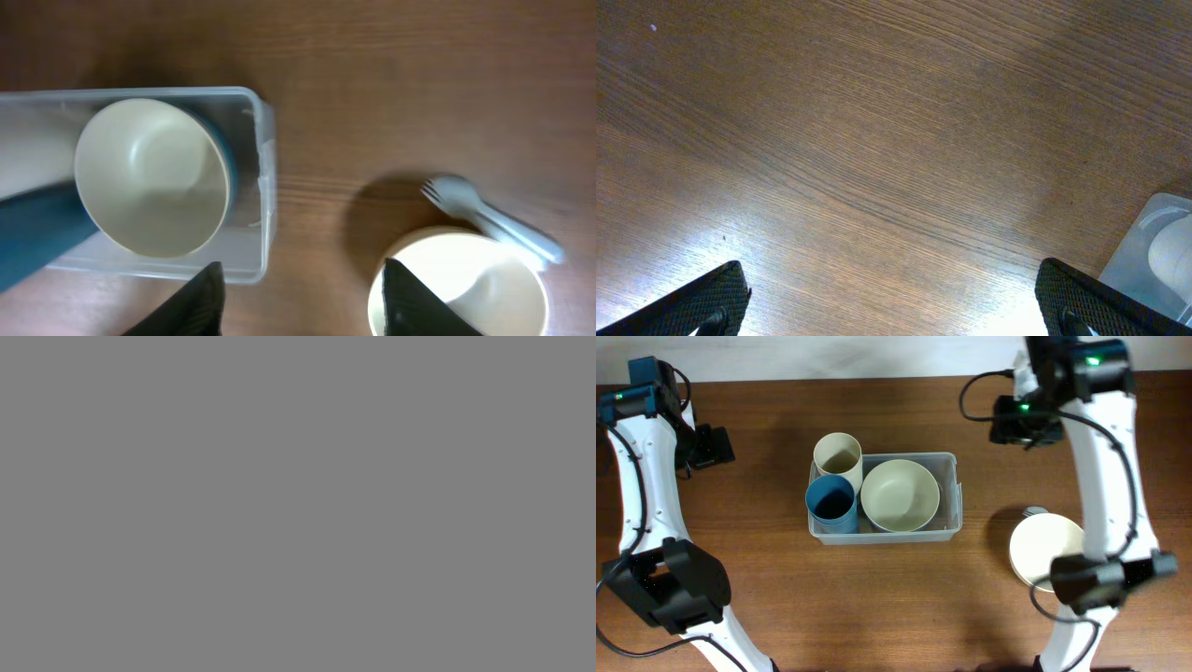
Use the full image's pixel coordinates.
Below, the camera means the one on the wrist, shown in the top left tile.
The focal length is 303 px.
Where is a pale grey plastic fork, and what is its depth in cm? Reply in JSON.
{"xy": [493, 224], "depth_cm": 34.0}
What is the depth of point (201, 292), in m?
0.075
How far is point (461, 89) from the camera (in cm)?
32.1
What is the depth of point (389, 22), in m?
0.321
